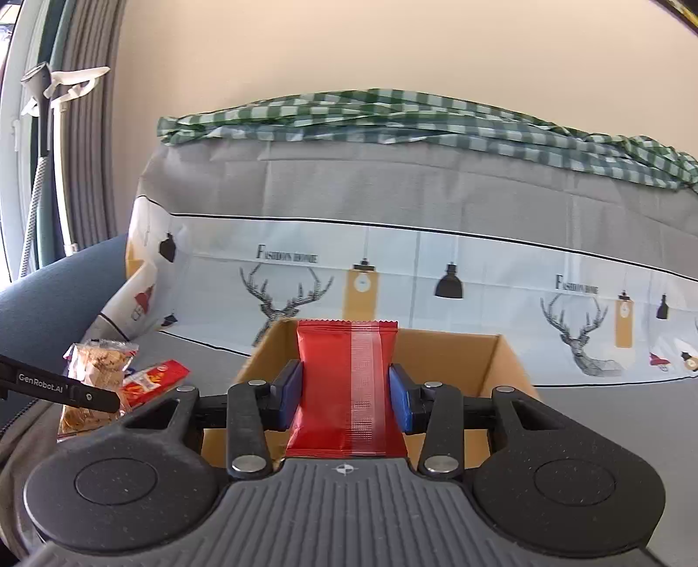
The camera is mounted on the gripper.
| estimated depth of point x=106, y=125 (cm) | 78 |
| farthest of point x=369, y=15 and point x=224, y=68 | point x=224, y=68 |
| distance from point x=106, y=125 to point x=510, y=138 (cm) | 120 |
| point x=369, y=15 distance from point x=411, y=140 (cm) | 43 |
